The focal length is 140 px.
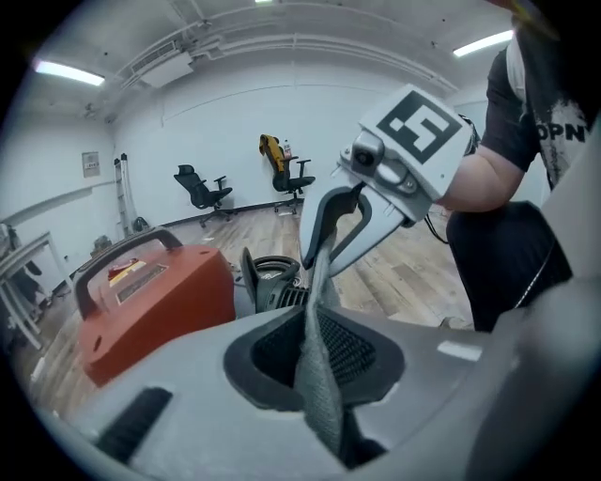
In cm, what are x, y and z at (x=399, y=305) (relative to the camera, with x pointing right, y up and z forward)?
(39.7, -28.7, 49.6)

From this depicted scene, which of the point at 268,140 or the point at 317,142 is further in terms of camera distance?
the point at 317,142

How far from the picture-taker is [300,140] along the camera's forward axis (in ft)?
7.062

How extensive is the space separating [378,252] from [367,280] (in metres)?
0.298

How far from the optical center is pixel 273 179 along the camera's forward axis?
76.65 inches

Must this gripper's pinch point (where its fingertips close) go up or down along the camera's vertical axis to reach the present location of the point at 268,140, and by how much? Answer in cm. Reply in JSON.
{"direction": "up", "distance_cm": 146.2}

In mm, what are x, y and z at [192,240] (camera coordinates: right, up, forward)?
(-1356, -31, 1460)

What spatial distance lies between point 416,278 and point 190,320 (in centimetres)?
86.4

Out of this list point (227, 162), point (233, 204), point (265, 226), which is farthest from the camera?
point (233, 204)

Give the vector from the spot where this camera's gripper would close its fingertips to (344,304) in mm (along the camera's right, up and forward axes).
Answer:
(159, -232, 446)

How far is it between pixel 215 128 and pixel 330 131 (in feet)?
6.637

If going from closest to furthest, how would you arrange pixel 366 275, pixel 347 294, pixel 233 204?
pixel 347 294 → pixel 366 275 → pixel 233 204

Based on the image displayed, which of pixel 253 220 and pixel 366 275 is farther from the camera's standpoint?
pixel 253 220

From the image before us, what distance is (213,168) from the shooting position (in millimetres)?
2152

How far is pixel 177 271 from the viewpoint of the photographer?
0.315 feet

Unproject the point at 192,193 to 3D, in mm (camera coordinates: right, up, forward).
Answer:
(-1812, 701, 1875)

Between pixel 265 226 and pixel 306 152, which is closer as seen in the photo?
pixel 265 226

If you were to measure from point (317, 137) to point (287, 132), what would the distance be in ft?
1.712

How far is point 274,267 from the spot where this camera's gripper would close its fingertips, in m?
0.703

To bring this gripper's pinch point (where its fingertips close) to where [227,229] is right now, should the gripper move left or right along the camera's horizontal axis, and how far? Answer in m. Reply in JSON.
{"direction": "left", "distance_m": 0.961}

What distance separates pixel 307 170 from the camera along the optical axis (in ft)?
7.806

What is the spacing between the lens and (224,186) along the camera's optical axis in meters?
2.310

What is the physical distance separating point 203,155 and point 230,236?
1.895 metres

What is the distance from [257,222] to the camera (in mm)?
1777

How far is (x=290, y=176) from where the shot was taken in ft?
7.585

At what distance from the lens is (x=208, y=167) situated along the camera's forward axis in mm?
2130

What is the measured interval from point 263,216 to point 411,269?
1.842 m
